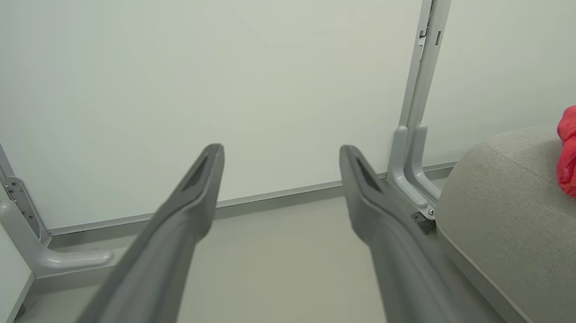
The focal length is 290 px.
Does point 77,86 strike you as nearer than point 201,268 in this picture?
Yes

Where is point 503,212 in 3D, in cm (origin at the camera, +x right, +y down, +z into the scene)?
(35.3, 8.3, 49.1)

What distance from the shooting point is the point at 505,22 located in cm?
72.7

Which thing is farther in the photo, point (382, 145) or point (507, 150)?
point (382, 145)

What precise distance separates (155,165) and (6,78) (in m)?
0.311

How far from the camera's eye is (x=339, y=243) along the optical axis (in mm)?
746

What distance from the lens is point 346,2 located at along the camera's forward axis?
590mm

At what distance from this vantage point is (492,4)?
2.264 ft

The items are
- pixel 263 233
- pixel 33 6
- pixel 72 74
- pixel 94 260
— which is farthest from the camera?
pixel 263 233

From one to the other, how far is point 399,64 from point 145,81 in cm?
58.1

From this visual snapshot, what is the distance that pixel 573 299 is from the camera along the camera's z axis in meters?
0.402

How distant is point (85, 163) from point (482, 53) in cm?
99.8

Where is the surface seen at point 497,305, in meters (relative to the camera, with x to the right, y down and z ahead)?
(0.372, 0.257, 0.539)

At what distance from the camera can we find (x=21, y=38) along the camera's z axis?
0.440 meters

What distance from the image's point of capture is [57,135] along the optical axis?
0.541 meters

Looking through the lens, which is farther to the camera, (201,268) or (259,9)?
(201,268)

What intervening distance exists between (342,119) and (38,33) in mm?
643

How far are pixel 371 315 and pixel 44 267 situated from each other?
25.24 inches

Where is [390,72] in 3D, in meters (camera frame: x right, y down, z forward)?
(0.253, -0.220, 0.711)

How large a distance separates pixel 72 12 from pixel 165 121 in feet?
0.818

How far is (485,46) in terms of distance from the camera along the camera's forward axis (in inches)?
29.50

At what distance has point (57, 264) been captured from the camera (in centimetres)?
54.6

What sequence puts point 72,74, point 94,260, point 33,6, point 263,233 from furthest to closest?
point 263,233 > point 94,260 > point 72,74 > point 33,6
